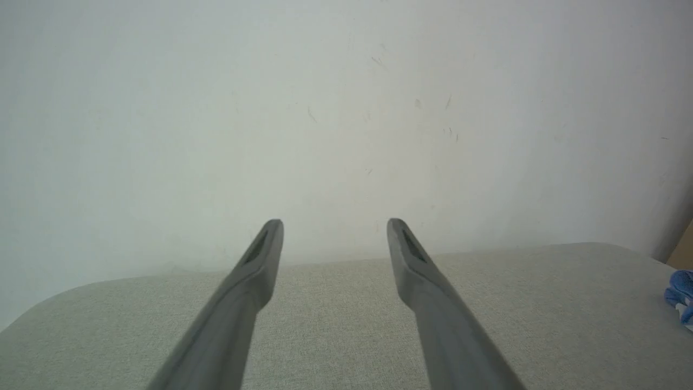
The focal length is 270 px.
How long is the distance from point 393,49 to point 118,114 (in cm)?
47.4

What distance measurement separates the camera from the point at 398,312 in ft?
1.058

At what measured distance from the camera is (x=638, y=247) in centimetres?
80.1

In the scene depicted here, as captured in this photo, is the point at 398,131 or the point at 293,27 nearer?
the point at 293,27

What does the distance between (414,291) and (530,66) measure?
631mm

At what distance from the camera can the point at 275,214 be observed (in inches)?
21.19

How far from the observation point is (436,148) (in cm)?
55.1

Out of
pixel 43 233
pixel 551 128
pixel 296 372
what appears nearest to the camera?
pixel 296 372

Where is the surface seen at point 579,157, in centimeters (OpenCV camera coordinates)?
(56.7, -7.1, 62.9)

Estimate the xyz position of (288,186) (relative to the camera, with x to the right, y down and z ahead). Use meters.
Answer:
(-0.109, -0.001, 0.523)

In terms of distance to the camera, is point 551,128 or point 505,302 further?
point 551,128

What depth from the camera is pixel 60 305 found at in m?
0.338

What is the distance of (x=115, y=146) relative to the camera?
0.445 m

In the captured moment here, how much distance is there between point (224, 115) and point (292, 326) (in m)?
0.352

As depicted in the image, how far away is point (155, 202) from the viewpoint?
1.609ft

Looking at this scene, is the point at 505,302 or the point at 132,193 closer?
the point at 505,302

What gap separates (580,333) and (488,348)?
36.1 centimetres

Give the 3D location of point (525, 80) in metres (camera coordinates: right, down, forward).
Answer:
(0.369, -0.217, 0.534)

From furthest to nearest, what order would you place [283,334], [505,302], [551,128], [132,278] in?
[551,128] → [132,278] → [505,302] → [283,334]

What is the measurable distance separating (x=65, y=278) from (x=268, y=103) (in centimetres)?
54.0

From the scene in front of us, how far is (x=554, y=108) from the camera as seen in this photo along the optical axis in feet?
1.862

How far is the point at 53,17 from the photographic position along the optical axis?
36.8cm

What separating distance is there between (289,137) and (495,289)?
1.338ft
